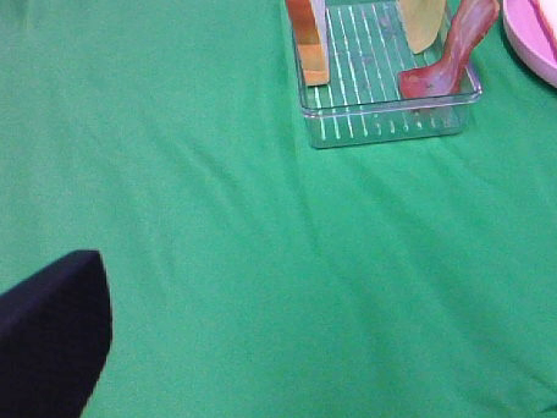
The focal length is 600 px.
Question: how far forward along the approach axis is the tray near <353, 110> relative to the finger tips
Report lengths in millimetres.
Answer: 314 mm

